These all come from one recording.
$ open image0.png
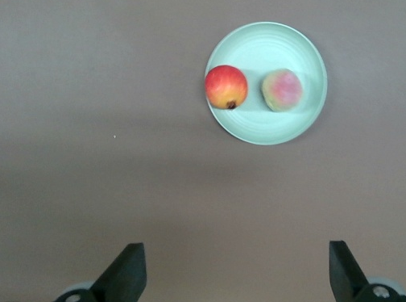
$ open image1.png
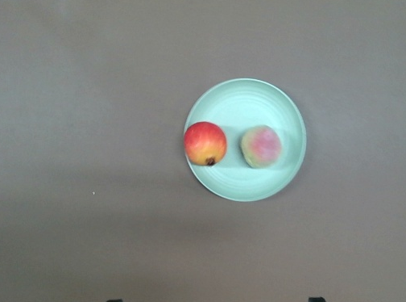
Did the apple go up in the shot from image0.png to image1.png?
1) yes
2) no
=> 2)
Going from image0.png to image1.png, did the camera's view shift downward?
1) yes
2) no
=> 2)
